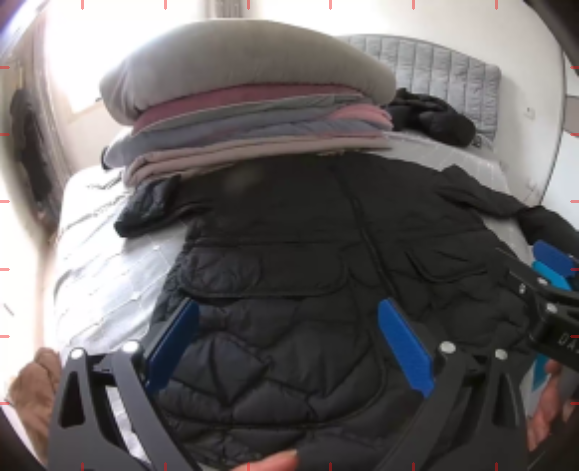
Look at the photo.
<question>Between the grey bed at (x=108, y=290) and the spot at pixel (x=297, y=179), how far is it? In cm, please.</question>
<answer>45.5 centimeters</answer>
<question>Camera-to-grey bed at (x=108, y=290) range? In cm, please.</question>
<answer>28.6 centimeters</answer>
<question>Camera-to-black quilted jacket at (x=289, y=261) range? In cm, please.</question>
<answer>31.2 centimeters</answer>
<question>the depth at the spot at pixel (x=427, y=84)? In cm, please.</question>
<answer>119.2 centimeters</answer>
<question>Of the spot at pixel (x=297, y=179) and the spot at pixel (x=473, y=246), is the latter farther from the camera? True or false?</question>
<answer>False</answer>
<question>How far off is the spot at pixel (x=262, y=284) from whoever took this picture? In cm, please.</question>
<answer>27.9 centimeters</answer>
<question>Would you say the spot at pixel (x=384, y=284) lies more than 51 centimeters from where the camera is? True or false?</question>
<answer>False</answer>
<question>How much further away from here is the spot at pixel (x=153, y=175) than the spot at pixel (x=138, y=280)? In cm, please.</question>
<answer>22.6 centimeters</answer>
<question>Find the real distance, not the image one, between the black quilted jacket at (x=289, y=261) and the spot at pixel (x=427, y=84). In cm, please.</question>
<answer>188.1 centimeters</answer>
